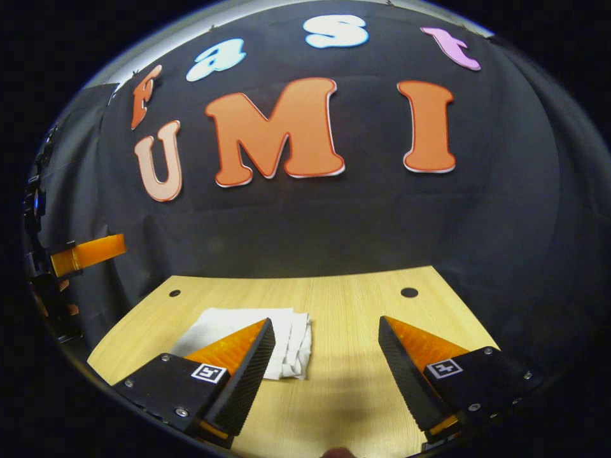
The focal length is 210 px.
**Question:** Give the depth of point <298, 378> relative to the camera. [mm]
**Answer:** Approx. 305 mm

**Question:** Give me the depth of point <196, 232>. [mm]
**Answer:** Approx. 622 mm

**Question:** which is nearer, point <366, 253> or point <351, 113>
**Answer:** Point <351, 113>

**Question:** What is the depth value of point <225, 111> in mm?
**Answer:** Approx. 436 mm

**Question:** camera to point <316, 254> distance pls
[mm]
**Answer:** Approx. 619 mm

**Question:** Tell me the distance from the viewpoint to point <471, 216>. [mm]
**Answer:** Approx. 489 mm

